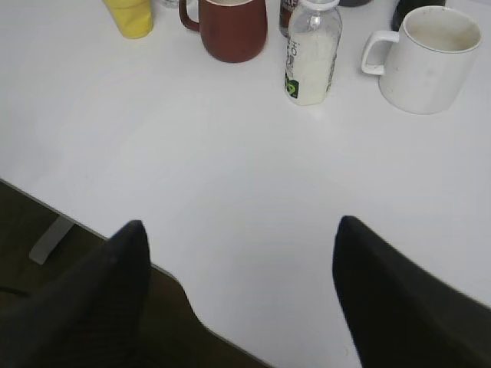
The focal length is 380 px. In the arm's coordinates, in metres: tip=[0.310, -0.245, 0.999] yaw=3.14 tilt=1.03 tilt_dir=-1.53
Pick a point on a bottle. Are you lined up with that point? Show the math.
Bottle: at (316, 26)
Spot straight below the gripper: (260, 358)
Gap right in the picture ≈ 0.071 m
Gap up in the picture ≈ 0.285 m
Picture right, in the arm's axes = (cos(yaw), sin(yaw)) = (cos(3.14), sin(3.14)) = (-1.000, 0.002)
Picture up, in the arm's axes = (-sin(yaw), cos(yaw)) = (-0.002, -1.000)
Move = gap right × picture right + gap up × picture up = 0.071 × (-1.000, 0.002) + 0.285 × (-0.002, -1.000) = (-0.072, -0.285) m
New position = tip + move = (0.310, -0.245) + (-0.072, -0.285) = (0.238, -0.530) m
Distance to move = √((-0.072)² + (-0.285)²) = 0.294 m
Lined up (within 0.02 m)? 0.294 ≥ 0.02, so no
